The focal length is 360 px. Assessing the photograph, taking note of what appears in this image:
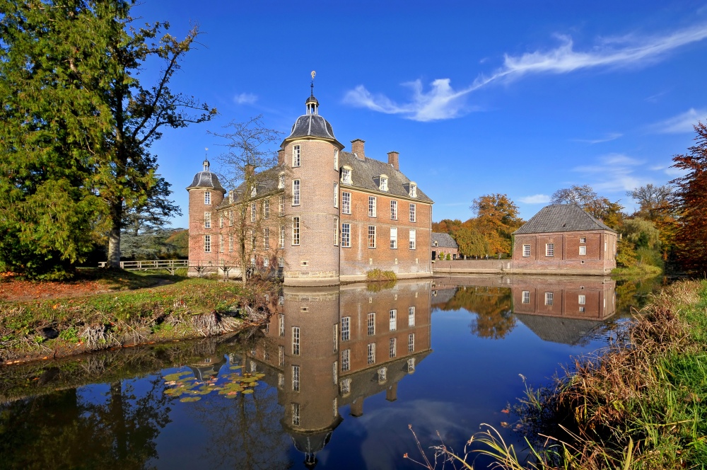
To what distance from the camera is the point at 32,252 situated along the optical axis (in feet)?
38.4

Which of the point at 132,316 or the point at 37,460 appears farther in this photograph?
the point at 132,316

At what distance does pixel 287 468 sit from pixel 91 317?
7160 mm

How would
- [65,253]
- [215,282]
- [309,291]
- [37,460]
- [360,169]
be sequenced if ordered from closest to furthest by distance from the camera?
[37,460]
[65,253]
[215,282]
[309,291]
[360,169]

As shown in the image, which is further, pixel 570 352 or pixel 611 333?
pixel 611 333

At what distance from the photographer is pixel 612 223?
47281 mm

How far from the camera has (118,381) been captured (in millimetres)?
6945

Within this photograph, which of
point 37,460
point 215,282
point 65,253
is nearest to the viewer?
point 37,460

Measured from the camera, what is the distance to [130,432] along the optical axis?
5.02 metres

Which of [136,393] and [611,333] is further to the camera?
[611,333]

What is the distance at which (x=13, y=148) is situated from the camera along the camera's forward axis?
9922 millimetres

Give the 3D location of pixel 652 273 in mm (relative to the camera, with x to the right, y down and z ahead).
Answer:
(31233, 4019, 37406)

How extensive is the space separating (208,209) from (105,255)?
9.15 m

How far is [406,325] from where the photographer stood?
12148mm

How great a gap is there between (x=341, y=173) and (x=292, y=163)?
4307 millimetres

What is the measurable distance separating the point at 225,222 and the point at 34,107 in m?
24.6

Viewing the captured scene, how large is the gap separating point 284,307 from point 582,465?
12.9 m

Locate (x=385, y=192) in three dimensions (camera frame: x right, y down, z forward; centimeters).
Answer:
(266, -348, 2970)

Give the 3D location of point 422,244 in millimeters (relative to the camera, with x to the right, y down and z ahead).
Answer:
(6392, 885, 33250)

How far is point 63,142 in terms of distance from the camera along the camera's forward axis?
1102 cm

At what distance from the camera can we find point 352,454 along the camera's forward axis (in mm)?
4613

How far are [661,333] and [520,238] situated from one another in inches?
1493

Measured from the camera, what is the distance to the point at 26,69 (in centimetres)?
1111
